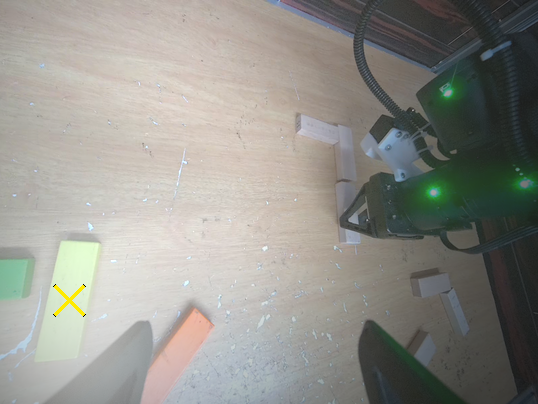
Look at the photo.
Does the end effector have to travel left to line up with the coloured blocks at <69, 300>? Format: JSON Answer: {"value": true}
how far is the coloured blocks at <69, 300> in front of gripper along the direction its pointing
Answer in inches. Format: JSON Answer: {"value_in": 2.9}
